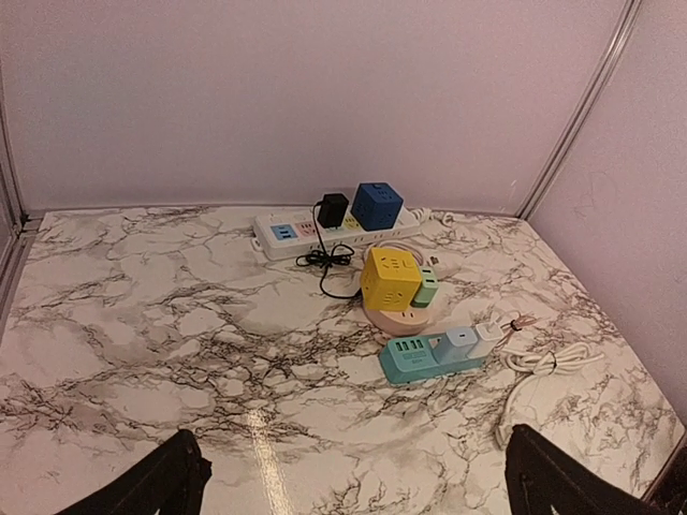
Supposing the image were spun a quarter turn four times, would the teal socket block seen at (x=425, y=294) lie to the right or left of the white power strip?
Right.
If the teal socket block seen at (x=425, y=294) were nudged slightly to the left from the camera's view, would the teal socket block seen at (x=425, y=294) and the white power strip end up closer together or further apart?
Closer together.
If you convert top-origin pixel y to y-up coordinates using y' = height - y, which has the smaller y', the blue cube seen at (x=376, y=209) or the teal socket block seen at (x=425, y=294)?
The teal socket block.
